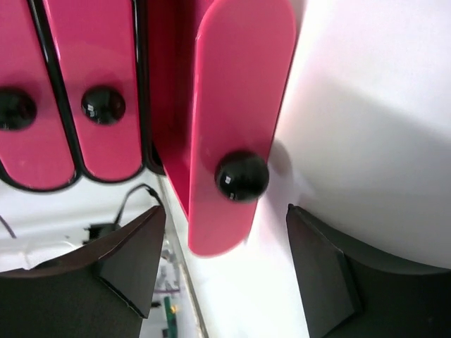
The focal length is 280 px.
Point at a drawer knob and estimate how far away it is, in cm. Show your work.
Pixel: (17, 107)
Endpoints: (18, 89), (18, 129)
Apparent span = 129 - 89 = 40 px
Actual span ~ 2.7 cm
Depth = focal length * actual span / apparent span = 280 * 2.7 / 40 = 18.9 cm
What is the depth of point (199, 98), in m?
0.128
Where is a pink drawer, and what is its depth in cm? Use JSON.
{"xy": [93, 33], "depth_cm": 18.1}
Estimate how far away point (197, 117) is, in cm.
13.3
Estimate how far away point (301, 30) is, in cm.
12.9
